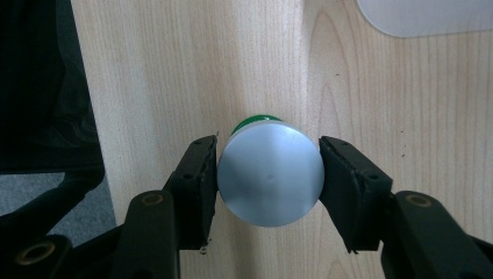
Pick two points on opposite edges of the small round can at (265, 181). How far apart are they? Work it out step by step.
True size: about 3.6 cm
Endpoints: (245, 220), (295, 128)
Size in pixels = sqrt((295 - 245)^2 + (220 - 128)^2) = 105 px
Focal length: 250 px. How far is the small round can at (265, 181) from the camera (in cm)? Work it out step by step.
Distance from the camera = focal length * true size / size in pixels = 250 * 3.6 / 105 = 8.6 cm
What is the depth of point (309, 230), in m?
0.155
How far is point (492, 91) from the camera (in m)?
0.140
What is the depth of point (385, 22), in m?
0.134
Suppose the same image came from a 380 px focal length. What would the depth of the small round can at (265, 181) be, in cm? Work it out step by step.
Distance from the camera = focal length * true size / size in pixels = 380 * 3.6 / 105 = 13.0 cm
